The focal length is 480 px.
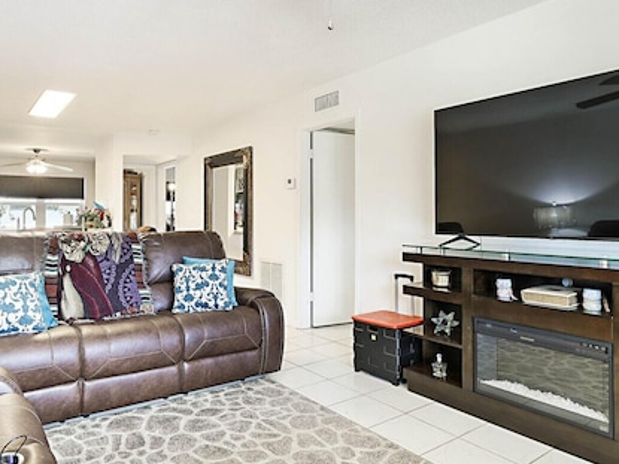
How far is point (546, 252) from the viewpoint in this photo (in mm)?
3090

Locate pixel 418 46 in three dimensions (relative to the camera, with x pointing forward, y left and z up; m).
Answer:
(3.76, -0.84, 1.45)

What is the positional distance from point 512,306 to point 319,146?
293 cm

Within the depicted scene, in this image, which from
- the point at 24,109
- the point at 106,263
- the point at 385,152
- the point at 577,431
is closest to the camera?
the point at 577,431

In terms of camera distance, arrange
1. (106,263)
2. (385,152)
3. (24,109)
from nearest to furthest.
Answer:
1. (106,263)
2. (385,152)
3. (24,109)

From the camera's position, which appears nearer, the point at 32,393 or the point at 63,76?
the point at 32,393

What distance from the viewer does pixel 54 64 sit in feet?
12.6

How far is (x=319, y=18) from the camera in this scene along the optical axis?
10.4ft

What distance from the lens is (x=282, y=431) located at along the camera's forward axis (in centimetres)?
276

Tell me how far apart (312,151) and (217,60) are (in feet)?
5.23

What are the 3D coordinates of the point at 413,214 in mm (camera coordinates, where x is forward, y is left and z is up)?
(3892, -819, 148)

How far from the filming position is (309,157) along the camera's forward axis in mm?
5161

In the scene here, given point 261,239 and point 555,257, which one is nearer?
point 555,257

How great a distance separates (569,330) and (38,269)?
128 inches

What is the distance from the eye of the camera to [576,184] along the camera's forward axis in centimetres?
271

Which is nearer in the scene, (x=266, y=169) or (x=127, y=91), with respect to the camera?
(x=127, y=91)

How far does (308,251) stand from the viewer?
5220 millimetres

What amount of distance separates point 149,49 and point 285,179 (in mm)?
2172

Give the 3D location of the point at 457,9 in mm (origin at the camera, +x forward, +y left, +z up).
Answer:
(3095, -934, 1425)

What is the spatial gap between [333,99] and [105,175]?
4.70 metres

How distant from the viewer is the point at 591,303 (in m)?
2.58

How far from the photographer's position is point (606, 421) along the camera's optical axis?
2523 millimetres

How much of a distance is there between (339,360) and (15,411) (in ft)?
9.27
